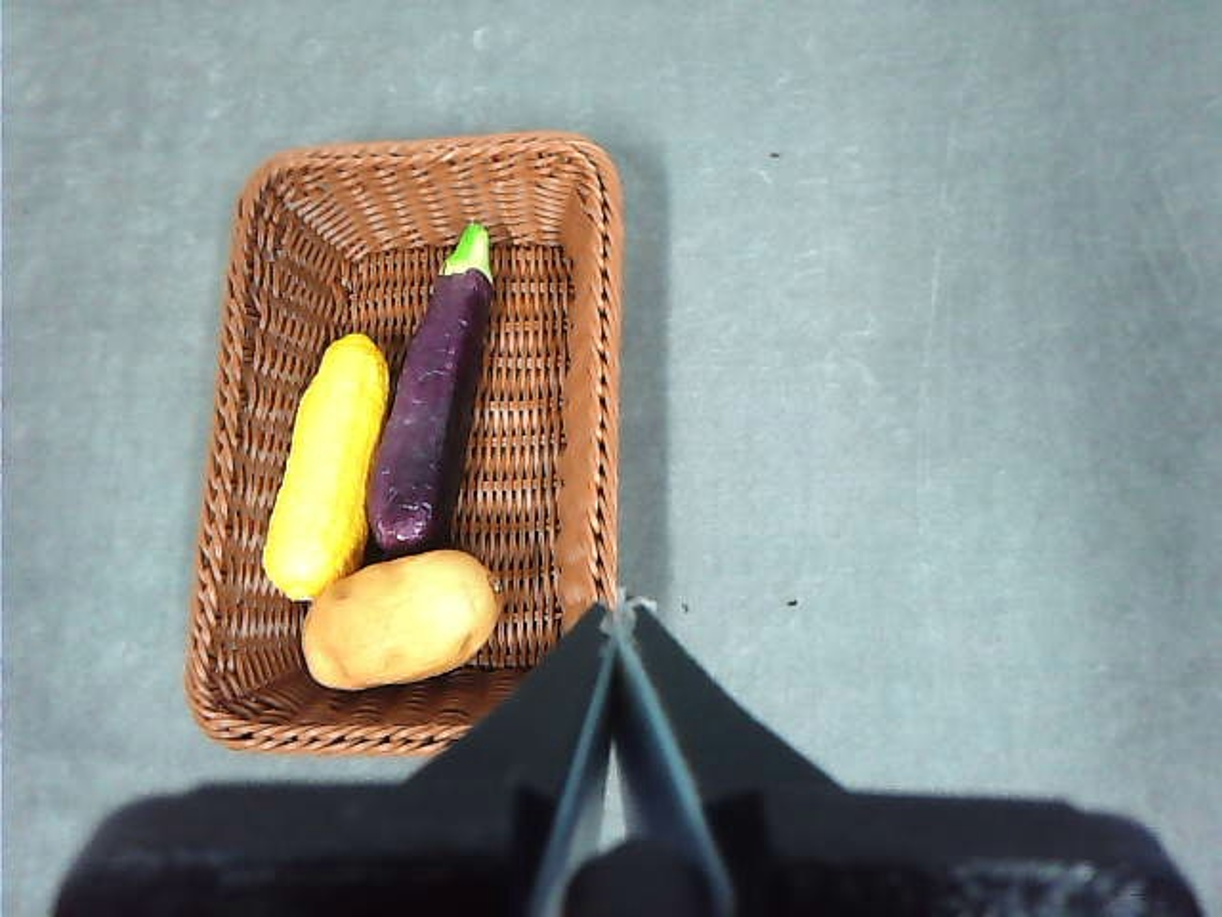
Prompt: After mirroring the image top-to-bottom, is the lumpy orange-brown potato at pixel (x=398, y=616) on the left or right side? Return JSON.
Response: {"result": "left"}

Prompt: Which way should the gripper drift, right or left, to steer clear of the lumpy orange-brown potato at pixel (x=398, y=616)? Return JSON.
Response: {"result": "right"}

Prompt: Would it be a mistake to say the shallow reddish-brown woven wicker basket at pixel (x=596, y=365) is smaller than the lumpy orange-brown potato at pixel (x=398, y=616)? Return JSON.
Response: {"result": "yes"}

